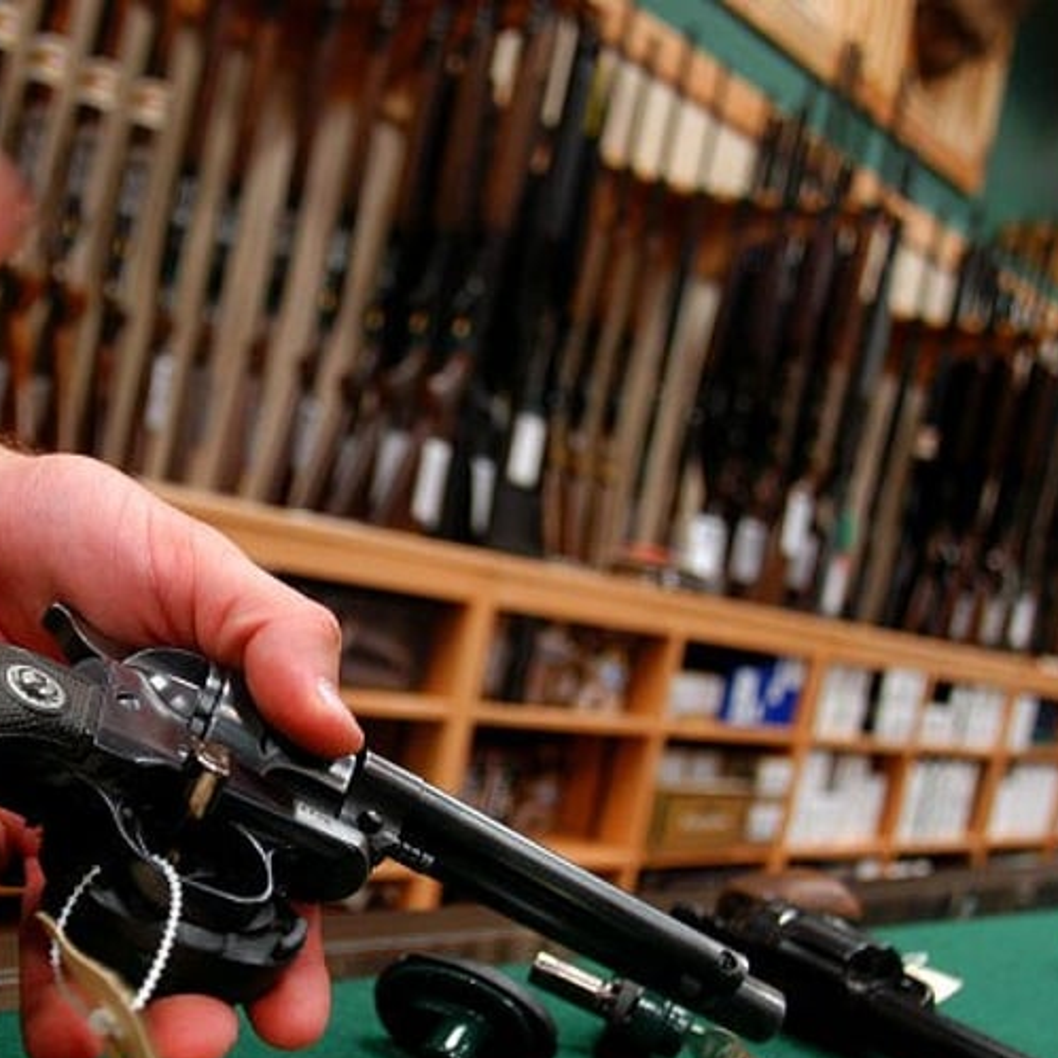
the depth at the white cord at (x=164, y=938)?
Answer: 0.440 m
